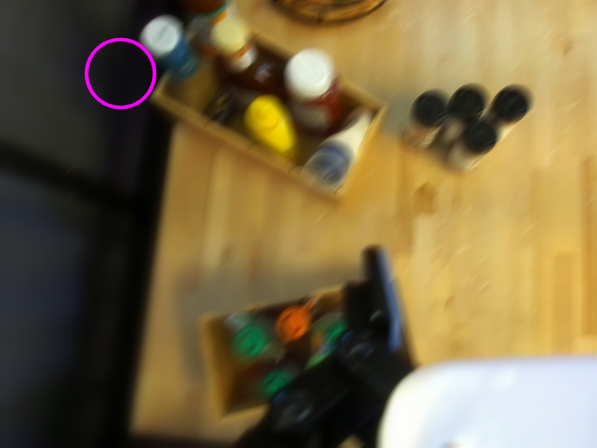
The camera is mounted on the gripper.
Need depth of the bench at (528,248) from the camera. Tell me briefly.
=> Roughly 0.604 meters.
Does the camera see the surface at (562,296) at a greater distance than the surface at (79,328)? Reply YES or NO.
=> NO
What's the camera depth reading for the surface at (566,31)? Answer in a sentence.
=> The camera is 0.656 meters from the surface at (566,31).
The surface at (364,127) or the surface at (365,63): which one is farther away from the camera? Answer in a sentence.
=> The surface at (365,63) is farther.
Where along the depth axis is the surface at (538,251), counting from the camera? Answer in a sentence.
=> It's about 0.602 meters away.
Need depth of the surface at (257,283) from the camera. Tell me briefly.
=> Around 0.642 meters.
